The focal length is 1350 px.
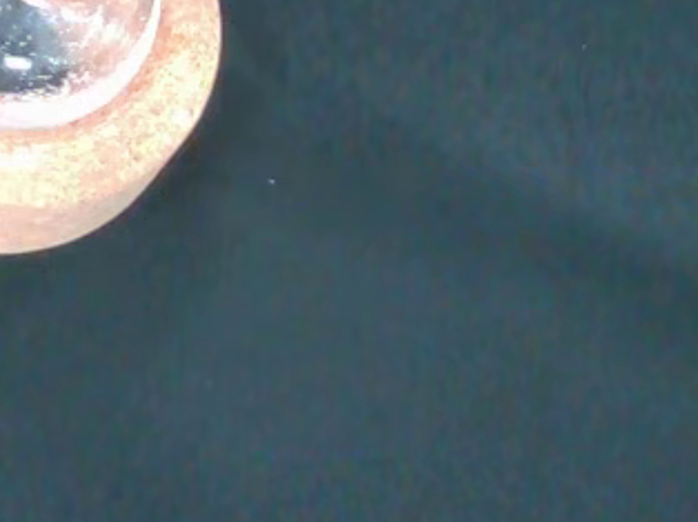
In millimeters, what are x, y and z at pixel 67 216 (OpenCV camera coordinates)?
(-51, -8, 243)

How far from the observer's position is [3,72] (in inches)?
9.07

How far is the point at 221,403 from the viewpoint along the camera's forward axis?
26.7 cm

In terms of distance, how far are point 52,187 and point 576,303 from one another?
127 millimetres

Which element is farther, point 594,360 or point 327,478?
point 594,360

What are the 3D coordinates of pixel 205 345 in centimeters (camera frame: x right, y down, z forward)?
(-2.9, 1.7, 26.9)

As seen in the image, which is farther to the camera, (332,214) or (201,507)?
(332,214)

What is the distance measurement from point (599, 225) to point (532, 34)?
0.048 metres

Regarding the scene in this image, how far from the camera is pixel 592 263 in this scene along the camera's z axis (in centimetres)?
31.1

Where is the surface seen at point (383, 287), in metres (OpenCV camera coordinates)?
(0.007, 0.006, 0.288)

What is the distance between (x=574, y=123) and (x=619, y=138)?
0.012 metres

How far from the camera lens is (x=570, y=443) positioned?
0.973 ft

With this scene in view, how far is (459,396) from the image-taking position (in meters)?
0.289

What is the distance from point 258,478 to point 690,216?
0.415 feet

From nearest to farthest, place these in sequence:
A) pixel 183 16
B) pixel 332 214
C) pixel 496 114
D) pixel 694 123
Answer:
pixel 183 16 < pixel 332 214 < pixel 496 114 < pixel 694 123

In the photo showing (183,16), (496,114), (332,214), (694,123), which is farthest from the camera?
(694,123)

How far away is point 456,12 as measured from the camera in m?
0.314

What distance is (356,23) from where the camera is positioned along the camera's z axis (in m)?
0.302

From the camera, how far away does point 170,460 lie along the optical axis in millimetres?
260

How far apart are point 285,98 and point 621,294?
89 mm

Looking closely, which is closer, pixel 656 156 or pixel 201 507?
pixel 201 507

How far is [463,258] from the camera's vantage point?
298 mm

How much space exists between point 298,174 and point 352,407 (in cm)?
5.1
